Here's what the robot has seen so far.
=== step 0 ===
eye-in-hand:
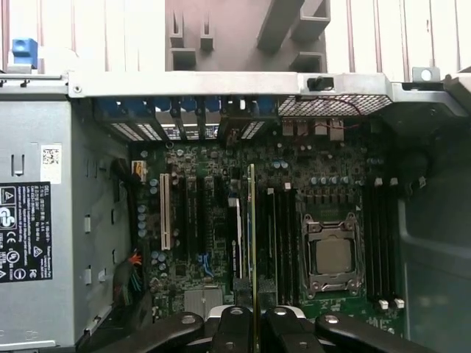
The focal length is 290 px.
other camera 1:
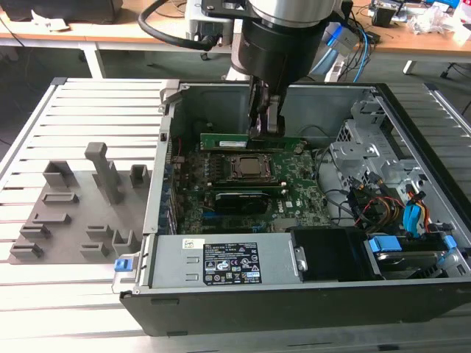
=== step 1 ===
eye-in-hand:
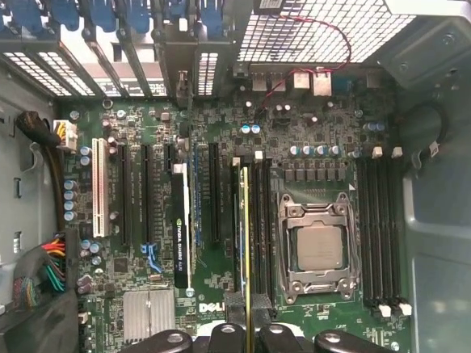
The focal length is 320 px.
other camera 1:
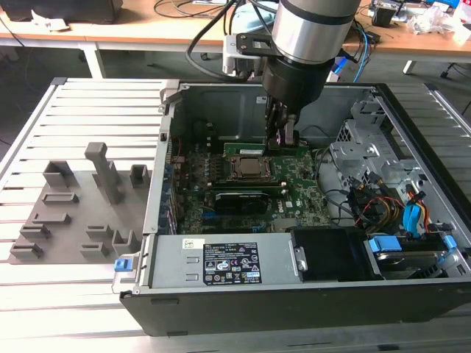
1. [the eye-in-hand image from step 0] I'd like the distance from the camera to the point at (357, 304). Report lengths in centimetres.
36.0
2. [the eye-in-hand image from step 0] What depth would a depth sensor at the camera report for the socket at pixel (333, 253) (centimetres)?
35.3
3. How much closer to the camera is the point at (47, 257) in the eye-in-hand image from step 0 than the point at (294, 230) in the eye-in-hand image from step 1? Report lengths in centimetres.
11.2
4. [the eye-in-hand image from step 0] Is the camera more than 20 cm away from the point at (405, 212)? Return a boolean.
true
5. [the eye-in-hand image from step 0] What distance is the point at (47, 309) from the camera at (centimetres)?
18.9
